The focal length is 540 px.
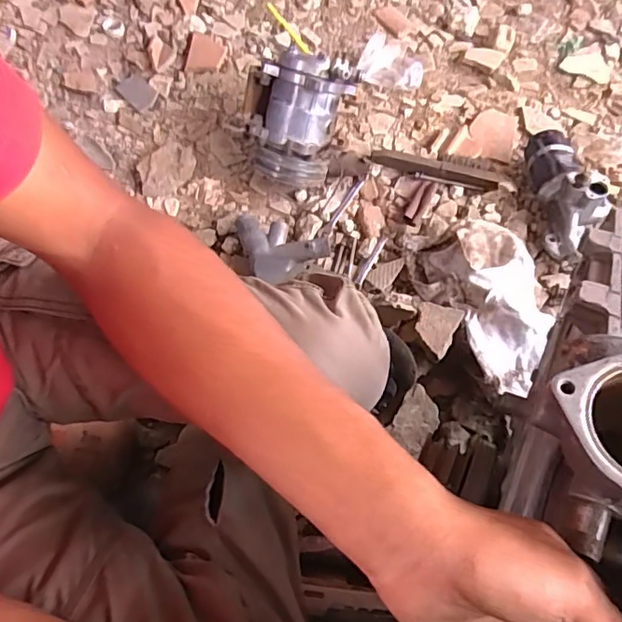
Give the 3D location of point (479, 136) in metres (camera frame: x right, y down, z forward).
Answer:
(0.318, -0.329, 1.012)

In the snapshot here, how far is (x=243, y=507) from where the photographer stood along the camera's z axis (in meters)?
0.507

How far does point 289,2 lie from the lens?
114.5cm

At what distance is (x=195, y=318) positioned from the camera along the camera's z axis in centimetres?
28.7

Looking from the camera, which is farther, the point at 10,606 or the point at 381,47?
the point at 381,47

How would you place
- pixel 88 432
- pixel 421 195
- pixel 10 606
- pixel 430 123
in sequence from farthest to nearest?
pixel 430 123, pixel 421 195, pixel 88 432, pixel 10 606

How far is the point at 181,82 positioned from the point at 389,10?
0.471 meters

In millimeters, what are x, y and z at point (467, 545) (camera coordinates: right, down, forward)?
(66, 99, 225)

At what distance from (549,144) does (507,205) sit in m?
0.124

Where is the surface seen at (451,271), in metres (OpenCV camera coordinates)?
(0.226, -0.064, 0.862)

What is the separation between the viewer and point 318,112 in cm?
86.2

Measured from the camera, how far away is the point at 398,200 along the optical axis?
0.970 m

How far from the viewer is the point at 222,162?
1009mm

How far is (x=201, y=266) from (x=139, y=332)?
5.0 cm

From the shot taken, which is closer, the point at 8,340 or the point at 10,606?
the point at 10,606

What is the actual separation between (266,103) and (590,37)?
0.724m

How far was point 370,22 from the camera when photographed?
44.12 inches

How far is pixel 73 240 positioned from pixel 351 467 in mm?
197

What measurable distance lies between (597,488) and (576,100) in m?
1.045

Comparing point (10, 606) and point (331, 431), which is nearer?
point (331, 431)

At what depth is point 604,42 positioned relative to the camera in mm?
1109

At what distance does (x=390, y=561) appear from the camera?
23.8cm

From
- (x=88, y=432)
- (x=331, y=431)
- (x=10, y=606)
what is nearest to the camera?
(x=331, y=431)
